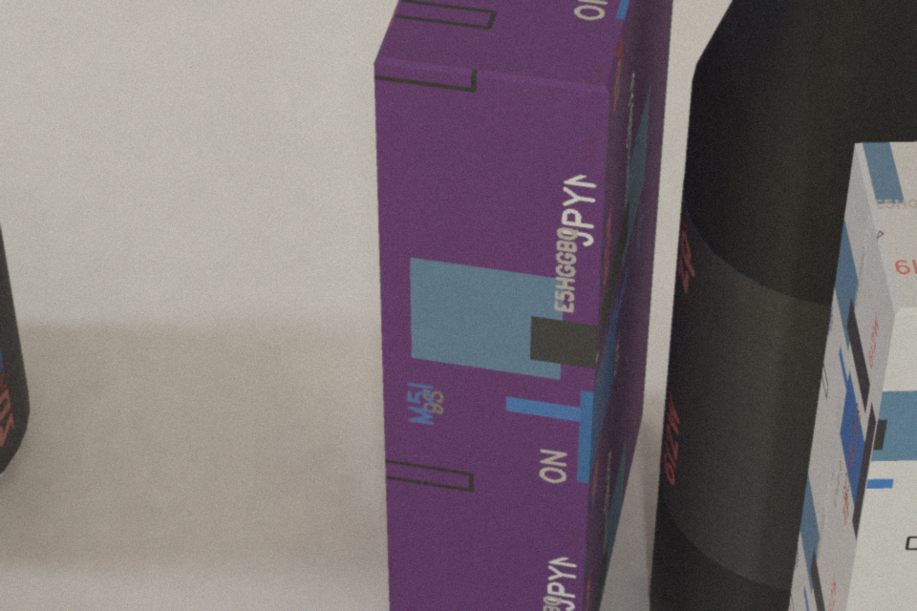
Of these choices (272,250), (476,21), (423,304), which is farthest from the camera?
(272,250)

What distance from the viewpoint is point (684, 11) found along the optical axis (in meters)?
0.679

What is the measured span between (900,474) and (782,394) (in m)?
0.101

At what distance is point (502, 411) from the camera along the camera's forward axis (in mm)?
445

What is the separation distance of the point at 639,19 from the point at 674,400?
83 millimetres

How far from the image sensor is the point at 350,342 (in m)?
0.582

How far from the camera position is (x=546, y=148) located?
40.1 centimetres

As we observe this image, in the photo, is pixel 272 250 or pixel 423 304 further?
pixel 272 250

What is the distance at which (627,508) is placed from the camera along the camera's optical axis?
0.543m

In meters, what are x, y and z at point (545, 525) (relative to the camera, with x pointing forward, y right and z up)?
(0.463, 0.017, -0.042)

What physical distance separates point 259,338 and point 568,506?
14.5cm

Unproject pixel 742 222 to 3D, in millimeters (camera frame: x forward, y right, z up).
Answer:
(421, 49, 14)

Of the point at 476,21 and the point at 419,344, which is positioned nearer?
the point at 476,21

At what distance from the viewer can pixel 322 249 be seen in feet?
1.988

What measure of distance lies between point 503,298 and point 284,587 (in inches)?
4.96

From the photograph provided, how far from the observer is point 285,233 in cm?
61.0

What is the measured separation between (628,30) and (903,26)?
0.045m

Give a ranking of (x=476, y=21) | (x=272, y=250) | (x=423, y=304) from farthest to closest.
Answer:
(x=272, y=250), (x=423, y=304), (x=476, y=21)

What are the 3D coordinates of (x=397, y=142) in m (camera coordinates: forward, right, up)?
(0.407, -0.010, 0.027)

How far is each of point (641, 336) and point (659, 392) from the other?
46 millimetres

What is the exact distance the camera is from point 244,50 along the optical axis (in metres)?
0.666

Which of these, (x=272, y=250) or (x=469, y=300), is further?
(x=272, y=250)

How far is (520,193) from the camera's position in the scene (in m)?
0.409
